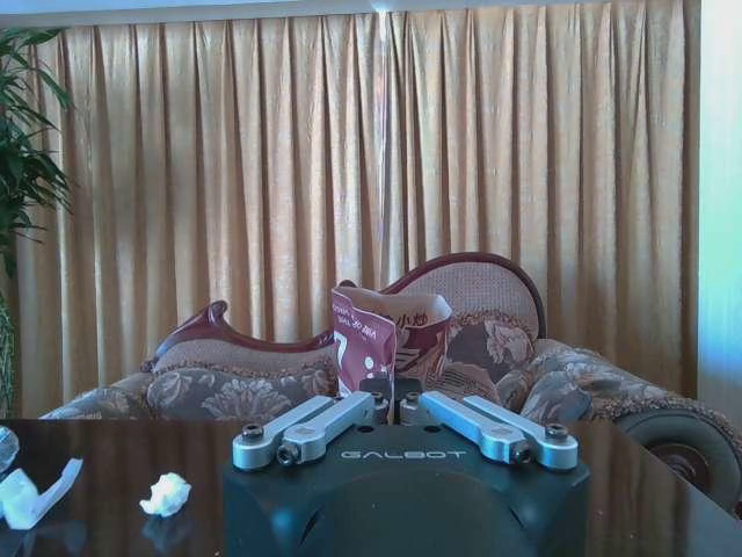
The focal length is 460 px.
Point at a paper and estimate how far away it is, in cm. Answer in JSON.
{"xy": [171, 490], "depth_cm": 47.5}
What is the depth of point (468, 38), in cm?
239.5
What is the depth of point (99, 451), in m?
0.632
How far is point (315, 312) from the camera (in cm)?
246.8
